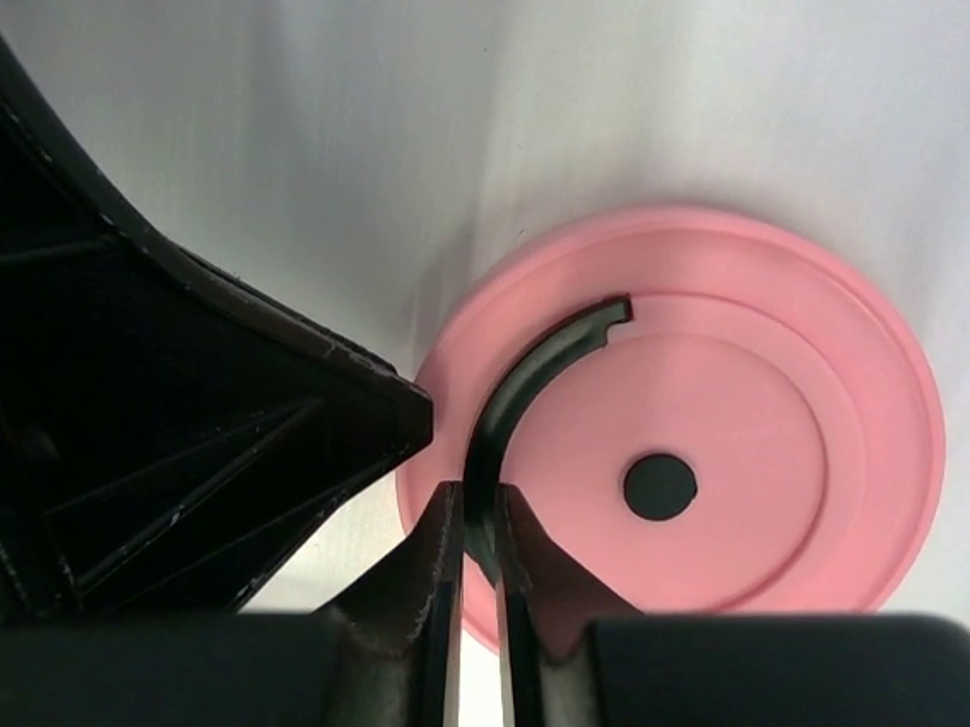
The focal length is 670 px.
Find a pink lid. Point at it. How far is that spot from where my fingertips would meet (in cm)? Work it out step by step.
Where the fingertips would meet: pixel (479, 500), depth ≈ 14.9 cm
Pink lid: pixel (767, 387), depth ≈ 14.3 cm
Ahead = object depth - fingertip depth = 14.3 - 14.9 = -0.6 cm
Right of the fingertips ≈ 6.2 cm
Down from the fingertips ≈ -2.5 cm
Distance = √(ahead² + right² + down²) = √((-0.6)² + 6.2² + (-2.5)²) = 6.7 cm
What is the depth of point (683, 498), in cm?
15.4
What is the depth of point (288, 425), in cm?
11.3
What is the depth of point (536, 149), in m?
0.148
